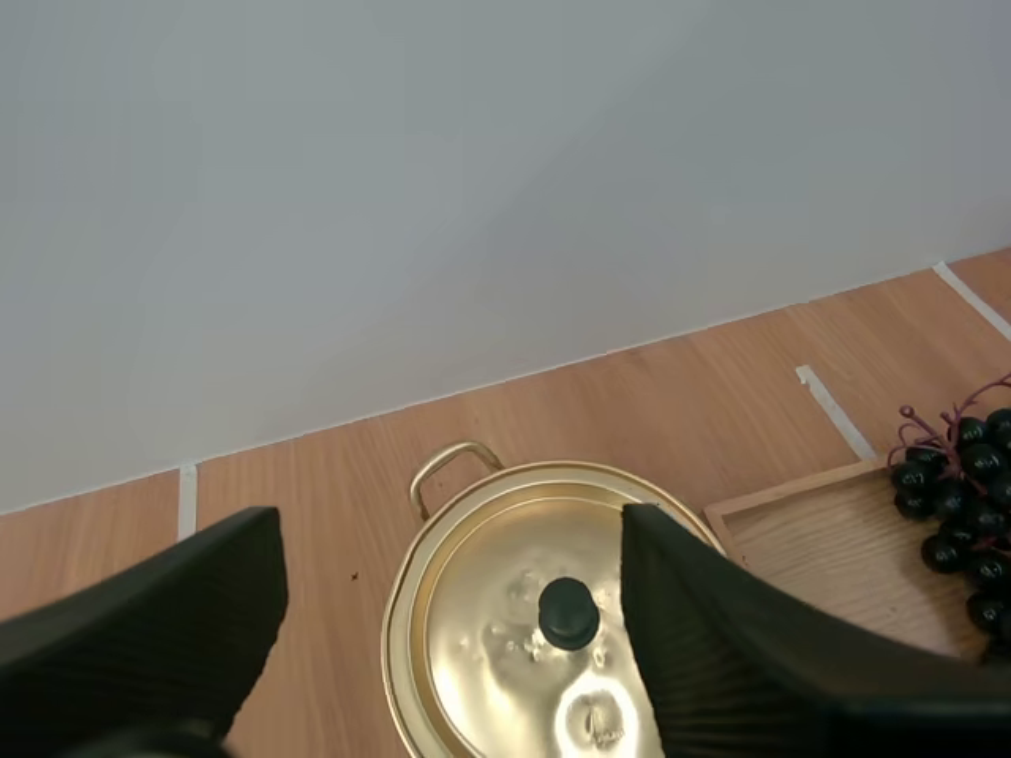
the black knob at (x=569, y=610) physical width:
2.6 centimetres
